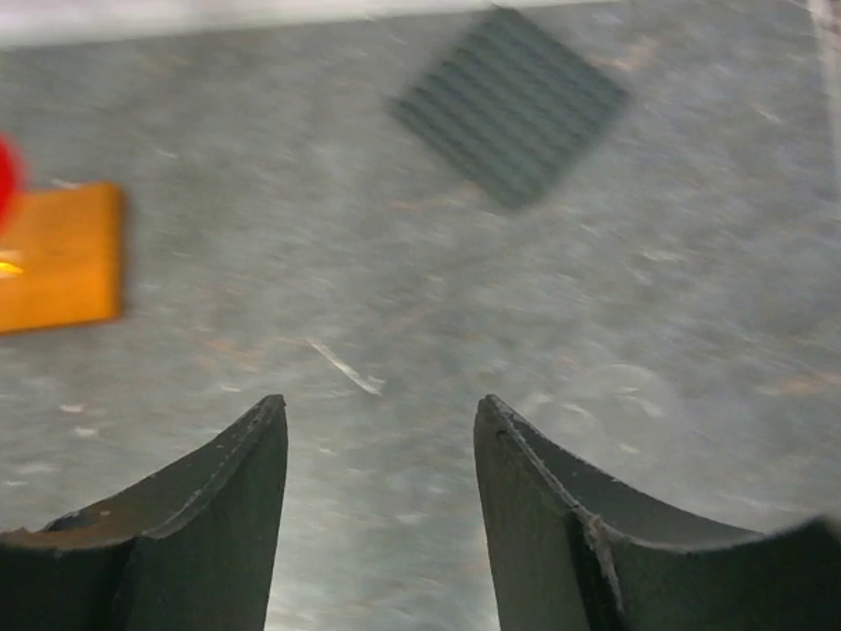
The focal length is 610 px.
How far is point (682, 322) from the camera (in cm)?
44.2
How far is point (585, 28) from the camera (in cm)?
49.8
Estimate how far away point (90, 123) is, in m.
0.55
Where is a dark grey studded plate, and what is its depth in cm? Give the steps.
Location: (511, 105)
Edges: (456, 167), (559, 43)
Apparent span = √((559 - 456)² + (167 - 43)²) = 161 px
Real span ≈ 12.9 cm
Distance = focal length · real span / apparent span = 610 · 12.9 / 161 = 48.9 cm
